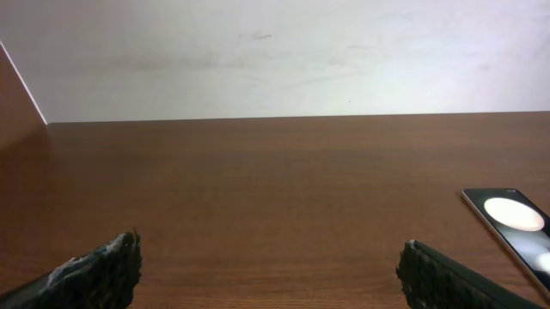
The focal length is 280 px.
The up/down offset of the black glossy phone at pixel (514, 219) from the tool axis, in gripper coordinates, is 13.8 centimeters down.
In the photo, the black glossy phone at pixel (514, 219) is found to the right of the gripper.
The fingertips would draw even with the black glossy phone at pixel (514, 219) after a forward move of 18.7 centimeters.
